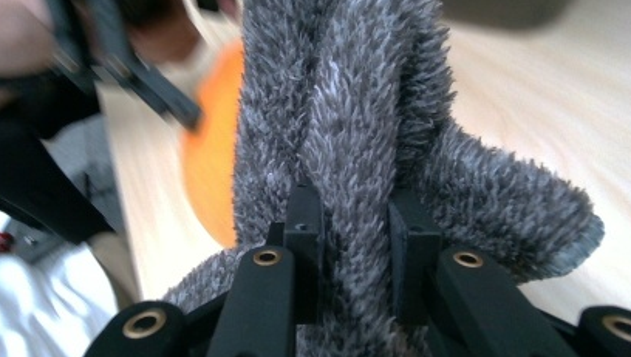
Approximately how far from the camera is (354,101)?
79 millimetres

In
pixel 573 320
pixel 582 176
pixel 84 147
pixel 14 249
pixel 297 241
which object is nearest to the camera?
pixel 297 241

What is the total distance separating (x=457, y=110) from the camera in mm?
225

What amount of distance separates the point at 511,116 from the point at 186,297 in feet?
0.693

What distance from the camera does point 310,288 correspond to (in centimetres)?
7.4

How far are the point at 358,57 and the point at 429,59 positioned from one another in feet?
0.066

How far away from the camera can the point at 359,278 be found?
0.256ft

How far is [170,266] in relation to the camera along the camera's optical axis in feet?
0.720

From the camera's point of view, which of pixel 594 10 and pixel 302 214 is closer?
pixel 302 214

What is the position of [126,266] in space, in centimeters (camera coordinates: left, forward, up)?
(18.8, 33.1, -8.8)

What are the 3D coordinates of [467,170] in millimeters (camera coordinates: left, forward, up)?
(-40, 89, 2)

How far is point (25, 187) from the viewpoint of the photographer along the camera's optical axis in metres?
0.407

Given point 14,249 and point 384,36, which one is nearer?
point 384,36

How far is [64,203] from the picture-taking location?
45.0 cm

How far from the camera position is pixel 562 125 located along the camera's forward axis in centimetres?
19.8

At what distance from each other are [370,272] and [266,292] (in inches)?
1.15

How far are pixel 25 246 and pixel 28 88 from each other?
1.213 metres

